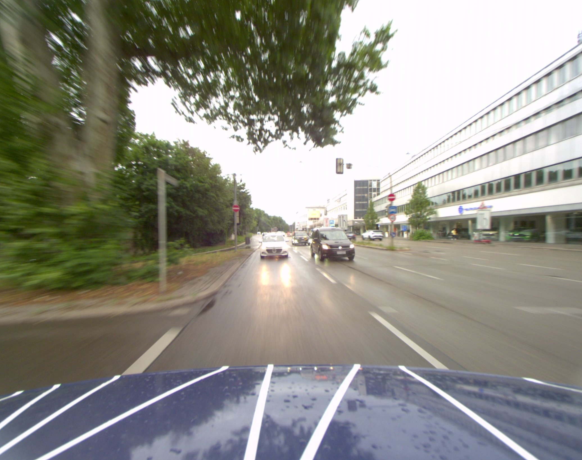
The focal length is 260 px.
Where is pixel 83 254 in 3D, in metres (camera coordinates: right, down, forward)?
(-5.57, 0.65, 6.35)

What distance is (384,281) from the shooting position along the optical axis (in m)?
8.44

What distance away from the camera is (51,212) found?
5798mm

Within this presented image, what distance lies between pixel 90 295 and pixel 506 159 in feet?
126

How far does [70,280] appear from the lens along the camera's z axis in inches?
238

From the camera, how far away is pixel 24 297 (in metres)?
5.64

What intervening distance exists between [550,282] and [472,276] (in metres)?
1.79

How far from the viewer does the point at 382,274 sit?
978cm

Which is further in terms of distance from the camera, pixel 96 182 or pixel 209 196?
pixel 209 196

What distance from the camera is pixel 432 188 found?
46002 mm

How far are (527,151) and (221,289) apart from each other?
39742 millimetres

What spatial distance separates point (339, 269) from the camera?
1109 cm

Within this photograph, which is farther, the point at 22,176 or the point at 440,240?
the point at 440,240

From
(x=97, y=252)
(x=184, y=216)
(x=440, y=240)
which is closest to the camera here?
(x=97, y=252)

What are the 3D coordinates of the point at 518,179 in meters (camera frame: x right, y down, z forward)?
(24.68, -5.49, 30.55)

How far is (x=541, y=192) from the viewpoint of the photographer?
2549cm

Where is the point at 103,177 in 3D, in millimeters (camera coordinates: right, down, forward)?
(-4696, -1309, 6024)

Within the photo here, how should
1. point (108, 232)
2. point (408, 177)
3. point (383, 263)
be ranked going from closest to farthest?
point (108, 232) → point (383, 263) → point (408, 177)

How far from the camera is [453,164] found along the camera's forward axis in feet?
131

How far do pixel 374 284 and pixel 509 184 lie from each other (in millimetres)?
37149

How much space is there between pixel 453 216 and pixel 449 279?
3604 centimetres

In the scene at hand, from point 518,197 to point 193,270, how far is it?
3255cm

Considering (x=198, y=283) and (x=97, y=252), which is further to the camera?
(x=198, y=283)
